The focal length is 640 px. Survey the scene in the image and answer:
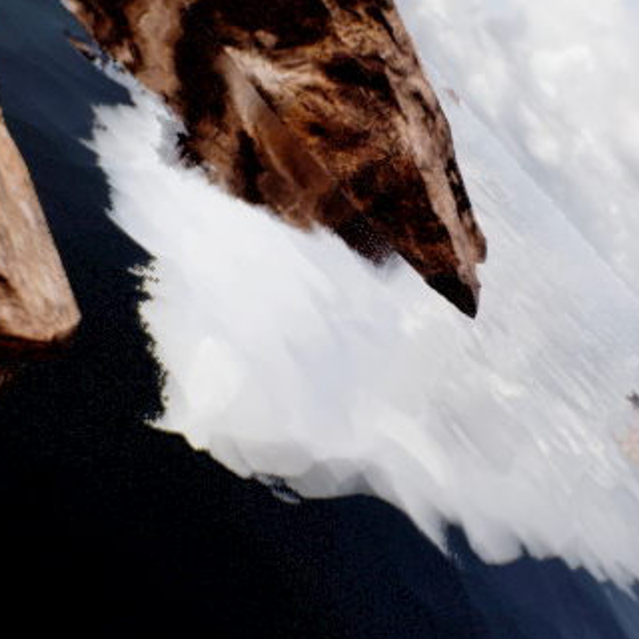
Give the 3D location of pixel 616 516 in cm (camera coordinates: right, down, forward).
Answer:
(1557, 1016, 3262)

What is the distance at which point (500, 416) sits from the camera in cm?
2935

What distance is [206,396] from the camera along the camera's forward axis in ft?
48.9

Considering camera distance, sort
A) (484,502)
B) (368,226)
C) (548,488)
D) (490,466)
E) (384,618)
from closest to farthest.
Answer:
1. (384,618)
2. (484,502)
3. (490,466)
4. (548,488)
5. (368,226)

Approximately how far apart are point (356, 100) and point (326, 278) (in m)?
15.5

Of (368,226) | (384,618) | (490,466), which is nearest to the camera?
(384,618)

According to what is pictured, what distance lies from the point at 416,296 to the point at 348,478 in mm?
16616

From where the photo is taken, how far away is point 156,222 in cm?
1824

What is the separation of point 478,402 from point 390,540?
13.2 metres

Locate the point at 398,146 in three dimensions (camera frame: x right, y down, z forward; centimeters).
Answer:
(462, -981, 3511)

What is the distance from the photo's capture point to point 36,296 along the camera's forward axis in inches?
378

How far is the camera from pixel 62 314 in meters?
10.3

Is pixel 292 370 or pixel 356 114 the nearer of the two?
pixel 292 370

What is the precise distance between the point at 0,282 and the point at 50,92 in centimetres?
1205

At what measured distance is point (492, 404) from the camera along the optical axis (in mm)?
29620

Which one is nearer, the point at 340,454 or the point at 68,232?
the point at 68,232

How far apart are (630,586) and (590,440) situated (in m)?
13.4

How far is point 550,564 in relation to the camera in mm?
22634

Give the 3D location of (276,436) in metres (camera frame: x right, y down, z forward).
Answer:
(-0.91, 2.74, 15.80)

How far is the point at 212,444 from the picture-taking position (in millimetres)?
14009

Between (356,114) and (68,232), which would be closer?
(68,232)

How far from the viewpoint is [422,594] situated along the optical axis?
15976 mm

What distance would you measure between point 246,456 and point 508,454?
15876 mm
